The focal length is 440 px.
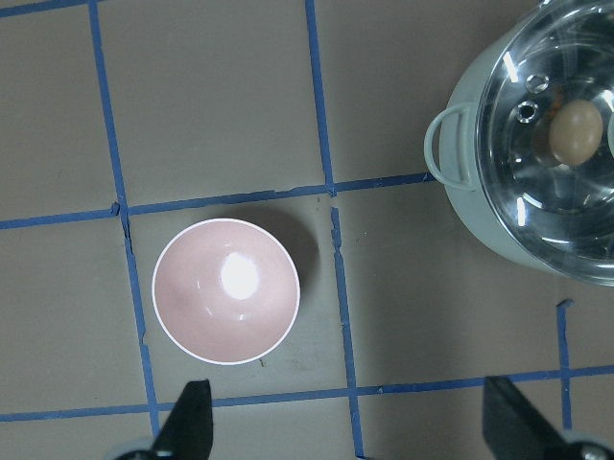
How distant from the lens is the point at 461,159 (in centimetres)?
37.2

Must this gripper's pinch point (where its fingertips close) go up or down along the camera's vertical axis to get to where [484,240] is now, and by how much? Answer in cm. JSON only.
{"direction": "up", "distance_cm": 4.8}

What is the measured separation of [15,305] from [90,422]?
168 millimetres

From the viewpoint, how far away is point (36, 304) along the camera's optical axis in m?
0.53

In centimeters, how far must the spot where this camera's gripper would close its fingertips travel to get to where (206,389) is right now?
4.9

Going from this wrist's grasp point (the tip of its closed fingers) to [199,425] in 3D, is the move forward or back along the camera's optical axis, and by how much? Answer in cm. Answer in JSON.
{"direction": "back", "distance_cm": 3.0}

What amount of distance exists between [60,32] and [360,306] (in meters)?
0.46

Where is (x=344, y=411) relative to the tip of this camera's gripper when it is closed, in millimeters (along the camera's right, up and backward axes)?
(27, -155, -358)

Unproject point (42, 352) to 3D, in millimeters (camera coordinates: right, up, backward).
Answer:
(-324, -149, -534)

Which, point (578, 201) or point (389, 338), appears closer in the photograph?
point (578, 201)

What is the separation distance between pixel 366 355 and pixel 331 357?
0.04 meters

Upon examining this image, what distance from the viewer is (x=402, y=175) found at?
1.598 ft

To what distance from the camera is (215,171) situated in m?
0.50

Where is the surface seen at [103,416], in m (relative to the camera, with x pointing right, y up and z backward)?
(-0.253, -0.228, -0.538)

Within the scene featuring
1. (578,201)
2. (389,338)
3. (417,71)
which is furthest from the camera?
(389,338)

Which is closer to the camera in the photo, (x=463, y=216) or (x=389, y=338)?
(x=463, y=216)

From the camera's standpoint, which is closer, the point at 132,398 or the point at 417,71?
the point at 417,71

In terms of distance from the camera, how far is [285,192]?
49.7 cm

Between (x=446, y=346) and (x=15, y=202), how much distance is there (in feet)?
1.72

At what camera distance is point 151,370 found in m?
0.53

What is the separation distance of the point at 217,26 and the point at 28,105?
236mm

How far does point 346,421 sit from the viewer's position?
0.52 m

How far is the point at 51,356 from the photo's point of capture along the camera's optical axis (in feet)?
1.75

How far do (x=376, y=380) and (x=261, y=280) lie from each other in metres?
0.18

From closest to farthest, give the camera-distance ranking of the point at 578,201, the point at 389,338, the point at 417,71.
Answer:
the point at 578,201, the point at 417,71, the point at 389,338

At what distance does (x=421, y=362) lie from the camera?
19.95 inches

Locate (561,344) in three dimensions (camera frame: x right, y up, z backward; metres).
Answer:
(0.280, -0.129, -0.494)
